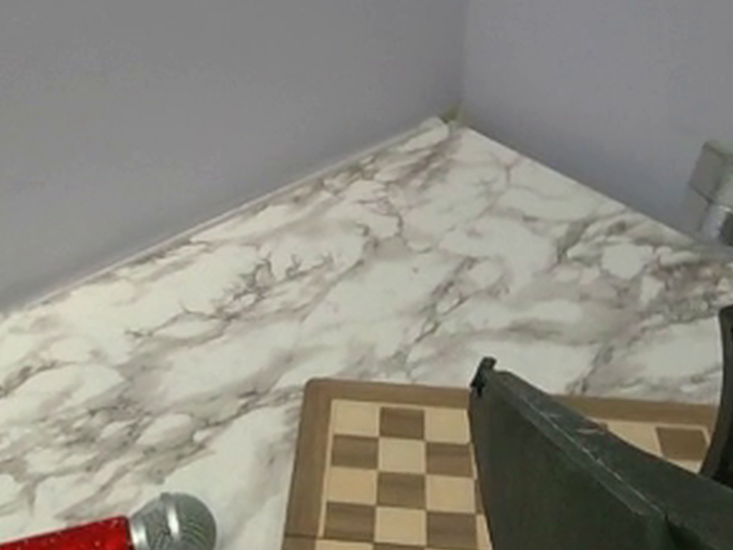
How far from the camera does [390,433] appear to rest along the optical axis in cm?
67.4

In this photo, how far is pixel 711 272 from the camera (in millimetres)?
881

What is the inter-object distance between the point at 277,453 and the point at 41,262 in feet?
0.919

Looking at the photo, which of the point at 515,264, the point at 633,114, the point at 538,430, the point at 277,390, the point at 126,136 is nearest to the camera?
the point at 538,430

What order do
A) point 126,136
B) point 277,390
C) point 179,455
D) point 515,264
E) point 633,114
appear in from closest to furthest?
point 179,455 < point 277,390 < point 126,136 < point 515,264 < point 633,114

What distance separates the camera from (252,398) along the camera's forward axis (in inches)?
28.69

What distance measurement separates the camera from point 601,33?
95.2 cm

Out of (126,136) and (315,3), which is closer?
(126,136)

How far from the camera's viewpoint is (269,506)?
649 mm

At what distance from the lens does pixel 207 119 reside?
86.8 centimetres

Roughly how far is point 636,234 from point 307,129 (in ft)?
1.048

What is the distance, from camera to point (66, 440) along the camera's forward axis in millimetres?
683

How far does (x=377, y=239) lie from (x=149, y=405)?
28.1 centimetres

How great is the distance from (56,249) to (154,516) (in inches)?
12.67

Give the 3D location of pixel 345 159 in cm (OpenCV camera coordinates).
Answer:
(-2.4, -11.8, 101.2)

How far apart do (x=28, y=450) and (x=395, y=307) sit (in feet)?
1.038

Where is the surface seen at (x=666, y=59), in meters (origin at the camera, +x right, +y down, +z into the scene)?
(0.262, -0.192, 0.913)

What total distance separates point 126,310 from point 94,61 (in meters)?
0.204

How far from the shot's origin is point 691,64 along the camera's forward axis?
2.951 feet

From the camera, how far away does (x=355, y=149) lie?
1.028 metres

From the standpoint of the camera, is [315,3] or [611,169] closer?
[315,3]

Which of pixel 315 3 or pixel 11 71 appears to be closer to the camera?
pixel 11 71

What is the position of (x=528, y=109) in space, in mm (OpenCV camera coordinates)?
(164, -172, 1050)
